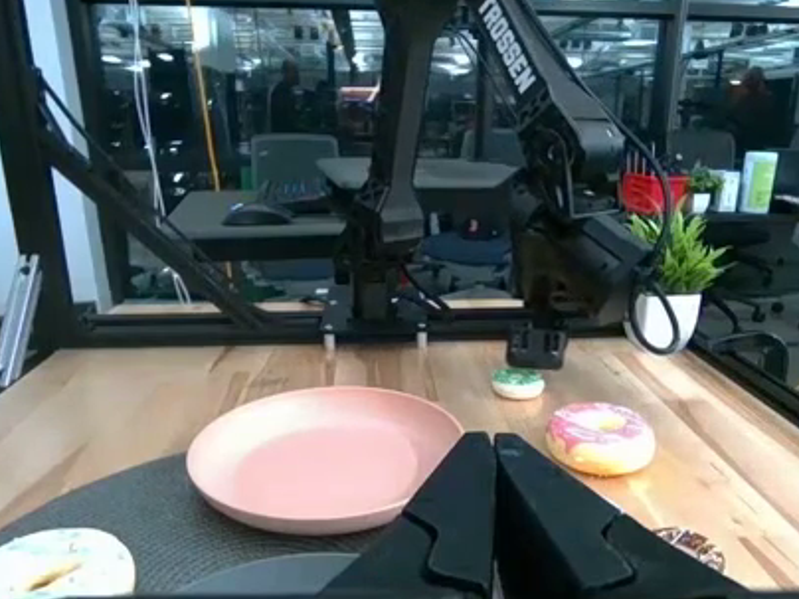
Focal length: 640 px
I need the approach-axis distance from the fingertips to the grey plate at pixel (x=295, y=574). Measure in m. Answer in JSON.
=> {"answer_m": 0.201}
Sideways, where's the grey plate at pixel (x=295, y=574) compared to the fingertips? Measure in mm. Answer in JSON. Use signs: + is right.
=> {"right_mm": -89}
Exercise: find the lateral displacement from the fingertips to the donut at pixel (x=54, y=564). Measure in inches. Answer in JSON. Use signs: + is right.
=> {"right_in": -8.2}
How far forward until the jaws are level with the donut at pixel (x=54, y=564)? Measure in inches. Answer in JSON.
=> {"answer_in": 6.9}
